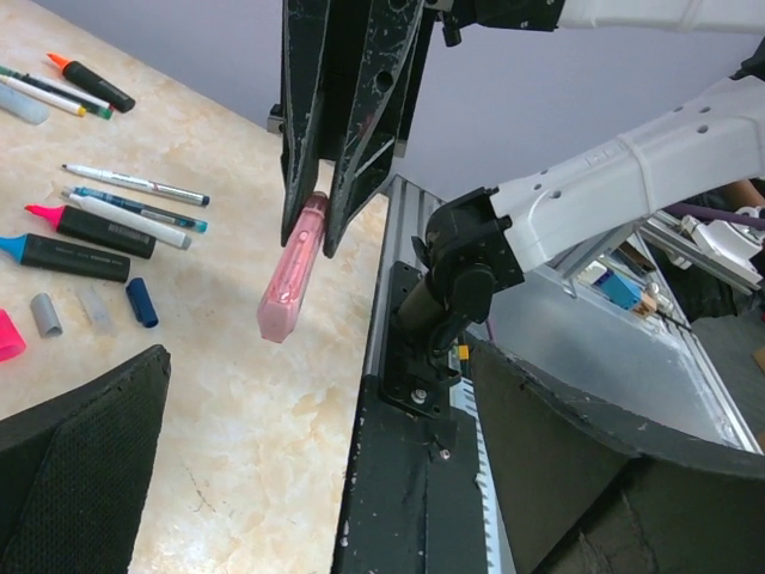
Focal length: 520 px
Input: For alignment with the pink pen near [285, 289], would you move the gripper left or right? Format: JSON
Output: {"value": "left"}
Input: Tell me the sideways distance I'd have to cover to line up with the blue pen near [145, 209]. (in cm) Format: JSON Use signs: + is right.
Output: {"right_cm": -16.0}
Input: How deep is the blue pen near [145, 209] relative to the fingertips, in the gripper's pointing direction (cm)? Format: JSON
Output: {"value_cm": 26.7}
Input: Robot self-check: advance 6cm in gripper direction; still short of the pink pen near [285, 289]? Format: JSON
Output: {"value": false}
